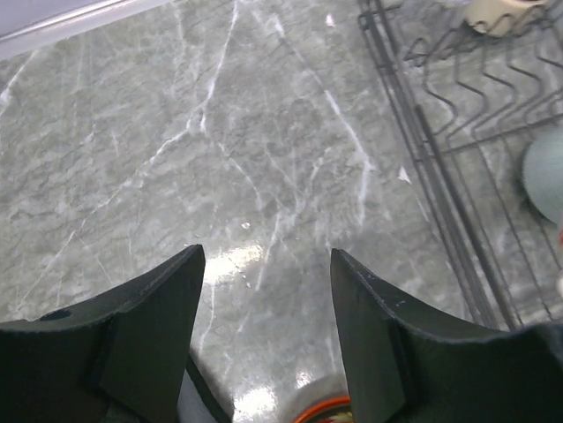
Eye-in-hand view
Please report the distance between the lens and the spot at x=214, y=93.
A) 380 millimetres B) 927 millimetres C) 594 millimetres
-> A
Determine the distance from the spot at x=249, y=102 to the spot at x=354, y=151.
A) 127 millimetres B) 72 millimetres C) 41 millimetres
-> A
What distance is the spot at x=249, y=102 from the camera at?
A) 179 millimetres B) 85 millimetres C) 380 millimetres
-> C
Which is nearest the camera out of the spot at x=354, y=151 and the spot at x=463, y=350?
A) the spot at x=354, y=151 B) the spot at x=463, y=350
-> B
What's the distance from my viewpoint to the spot at x=528, y=80?
A) 169 millimetres B) 258 millimetres C) 395 millimetres D) 604 millimetres
-> C
The spot at x=454, y=259 is how far from the camera?
A) 74 millimetres B) 213 millimetres C) 125 millimetres D) 361 millimetres
-> D
How far off is the spot at x=386, y=329 from whoever took this picture?
A) 36 millimetres B) 102 millimetres C) 51 millimetres D) 72 millimetres
-> D
Compute the norm of the vector from the spot at x=463, y=350 to the spot at x=386, y=329.
A) 29 millimetres B) 55 millimetres
-> A
